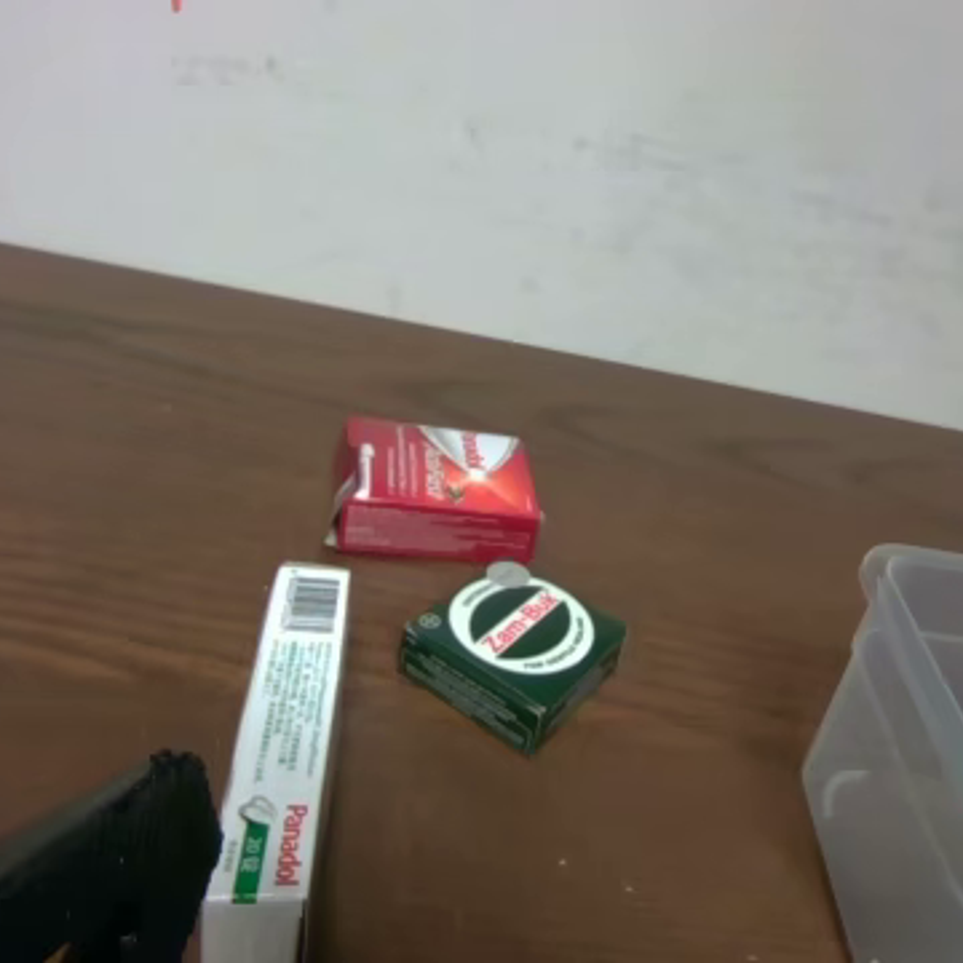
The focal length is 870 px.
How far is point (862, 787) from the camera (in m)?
0.28
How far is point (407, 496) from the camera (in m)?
0.38
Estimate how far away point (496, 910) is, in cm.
26.1
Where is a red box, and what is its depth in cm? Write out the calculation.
Location: (434, 485)
Edges: (337, 483), (537, 499)
Size in the image = √((537 − 337)² + (499 − 483)²) = 201 px
Actual size ≈ 8.8 cm
Depth = focal length × actual size / size in the image = 870 × 8.8 / 201 = 38.1 cm
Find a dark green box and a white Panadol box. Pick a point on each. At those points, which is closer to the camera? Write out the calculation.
Dark green box: pixel (512, 651), depth ≈ 31.9 cm
White Panadol box: pixel (282, 761), depth ≈ 22.6 cm
Depths: 22.6 < 31.9
Answer: white Panadol box
